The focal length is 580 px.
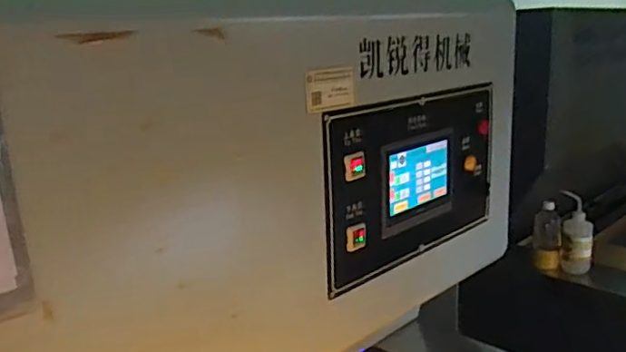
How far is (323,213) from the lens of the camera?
0.77m

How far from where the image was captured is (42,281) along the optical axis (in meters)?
0.52

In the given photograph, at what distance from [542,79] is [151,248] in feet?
4.10

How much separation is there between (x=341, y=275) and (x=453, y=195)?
0.989ft

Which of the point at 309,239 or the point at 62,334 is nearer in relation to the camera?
the point at 62,334

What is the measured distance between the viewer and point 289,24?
678 millimetres

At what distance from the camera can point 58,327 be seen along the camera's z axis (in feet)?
1.76

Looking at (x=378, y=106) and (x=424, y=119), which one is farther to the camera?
(x=424, y=119)

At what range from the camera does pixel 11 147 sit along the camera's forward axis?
1.613 feet

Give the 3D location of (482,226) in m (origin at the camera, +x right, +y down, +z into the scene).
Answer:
(0.328, 0.097, 1.129)

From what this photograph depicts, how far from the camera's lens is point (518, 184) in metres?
1.63

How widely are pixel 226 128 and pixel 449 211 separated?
511mm

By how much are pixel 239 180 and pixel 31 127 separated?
0.24 meters

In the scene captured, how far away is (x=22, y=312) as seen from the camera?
51.4 centimetres

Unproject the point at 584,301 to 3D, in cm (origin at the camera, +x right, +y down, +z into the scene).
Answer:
(76.6, 35.4, 164.2)

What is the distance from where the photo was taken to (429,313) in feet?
6.34

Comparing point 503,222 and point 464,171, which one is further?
point 503,222

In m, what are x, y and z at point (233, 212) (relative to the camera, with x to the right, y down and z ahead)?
(-0.092, 0.043, 0.676)

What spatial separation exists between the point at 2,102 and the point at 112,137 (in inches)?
4.17

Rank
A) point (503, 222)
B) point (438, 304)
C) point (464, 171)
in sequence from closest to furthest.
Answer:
point (464, 171), point (503, 222), point (438, 304)

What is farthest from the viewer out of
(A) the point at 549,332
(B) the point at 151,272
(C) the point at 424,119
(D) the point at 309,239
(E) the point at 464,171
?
(A) the point at 549,332

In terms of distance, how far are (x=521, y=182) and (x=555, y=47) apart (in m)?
0.37

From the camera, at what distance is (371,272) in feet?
2.84
